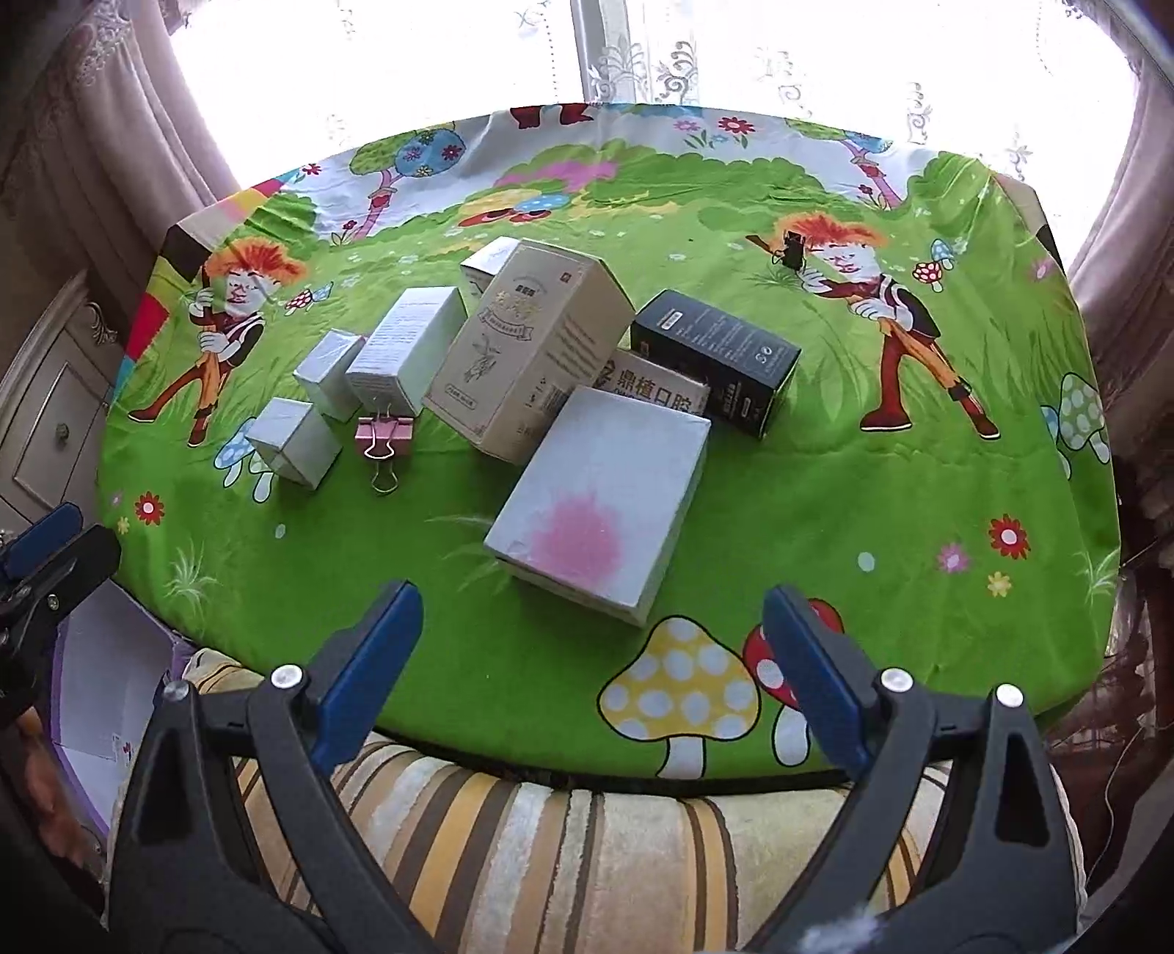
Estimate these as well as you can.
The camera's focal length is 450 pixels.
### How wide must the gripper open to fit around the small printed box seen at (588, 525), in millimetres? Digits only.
68

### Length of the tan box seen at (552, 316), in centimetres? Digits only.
9.5

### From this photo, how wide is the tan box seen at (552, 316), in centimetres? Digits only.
6.3

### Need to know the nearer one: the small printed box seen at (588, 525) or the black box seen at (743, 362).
small printed box

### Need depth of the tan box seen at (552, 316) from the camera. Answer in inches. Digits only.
7.2

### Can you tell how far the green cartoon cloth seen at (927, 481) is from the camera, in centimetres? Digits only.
19.9

